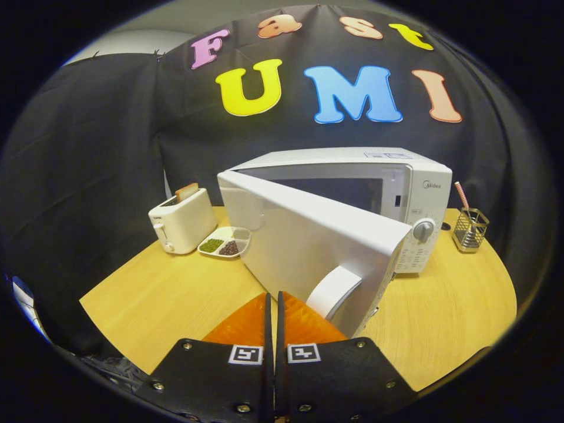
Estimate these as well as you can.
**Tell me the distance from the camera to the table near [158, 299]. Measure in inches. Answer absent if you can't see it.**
13

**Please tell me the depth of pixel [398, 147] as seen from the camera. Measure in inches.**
23

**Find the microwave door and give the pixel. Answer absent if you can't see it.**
[304, 235]

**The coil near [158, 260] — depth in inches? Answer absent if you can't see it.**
absent

